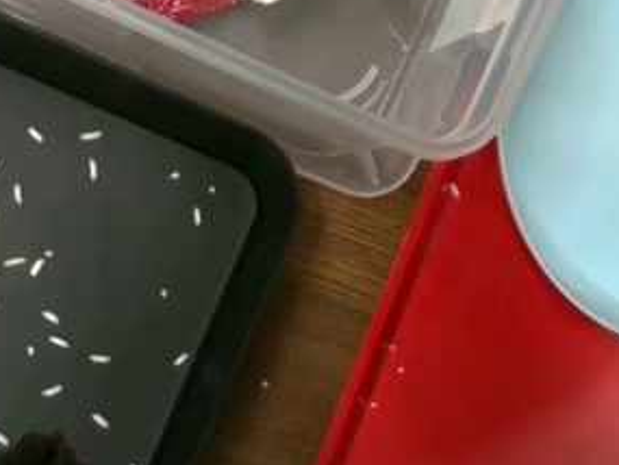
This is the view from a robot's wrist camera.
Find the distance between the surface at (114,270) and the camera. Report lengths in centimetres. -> 26.5 centimeters
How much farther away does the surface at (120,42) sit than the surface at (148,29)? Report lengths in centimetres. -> 5.5 centimeters
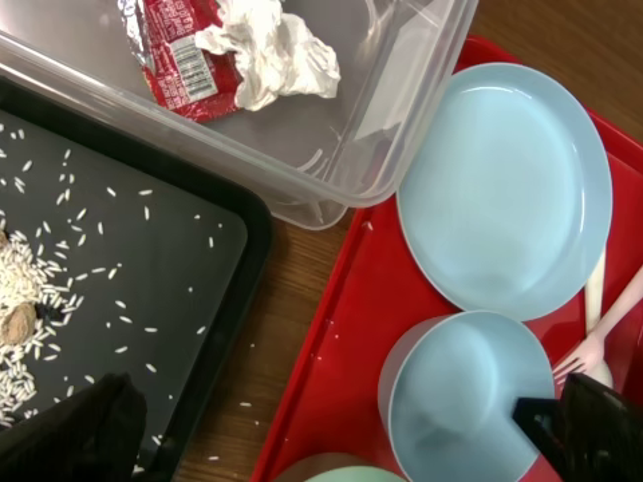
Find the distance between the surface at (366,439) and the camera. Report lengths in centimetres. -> 29.0 centimeters
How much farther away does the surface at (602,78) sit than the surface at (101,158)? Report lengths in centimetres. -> 10.3 centimeters
